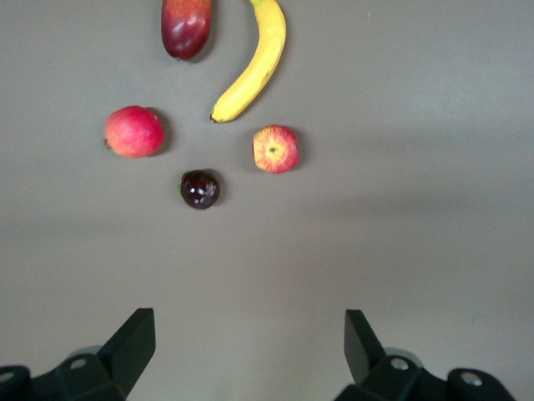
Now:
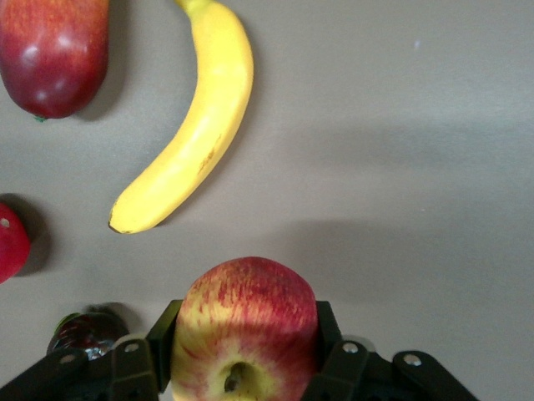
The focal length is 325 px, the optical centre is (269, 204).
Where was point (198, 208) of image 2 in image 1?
[255, 109]
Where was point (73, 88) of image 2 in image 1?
[198, 42]
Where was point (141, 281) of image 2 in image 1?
[223, 154]
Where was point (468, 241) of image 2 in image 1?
[400, 120]
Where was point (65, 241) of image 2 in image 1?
[180, 133]
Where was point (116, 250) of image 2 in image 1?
[209, 136]
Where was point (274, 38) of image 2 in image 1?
[295, 13]
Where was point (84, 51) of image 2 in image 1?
[203, 23]
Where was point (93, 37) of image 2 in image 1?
[208, 16]
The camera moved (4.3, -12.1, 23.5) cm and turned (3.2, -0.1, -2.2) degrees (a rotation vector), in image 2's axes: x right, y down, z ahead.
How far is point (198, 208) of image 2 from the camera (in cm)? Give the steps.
Match in image 1: (255, 109)
Lens distortion: small
Corrected for the turn = (255, 109) rotated by (-3.2, 0.1, 2.2) degrees = (259, 128)
Parallax in y = 128 - 208 = -80 px
Pixels from centre = 128 - 204 = -76 px
Depth = (focal length * move down - pixels from centre * move ahead) / parallax = (325 * (-12.1) - (-76) * 23.5) / (-80) = (-3932.5 - (-1786)) / (-80) = -2146.5 / (-80) = 26.8 cm
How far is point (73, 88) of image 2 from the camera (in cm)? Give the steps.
Match in image 1: (198, 42)
Lens distortion: small
Corrected for the turn = (198, 42) rotated by (-3.2, 0.1, 2.2) degrees = (206, 62)
Parallax in x = 206 - 73 = 133 px
Pixels from centre = 206 - 269 = -63 px
Depth = (focal length * move right - pixels from centre * move ahead) / parallax = (325 * 4.3 - (-63) * 23.5) / 133 = (1397.5 - (-1480.5)) / 133 = 2878 / 133 = 21.6 cm
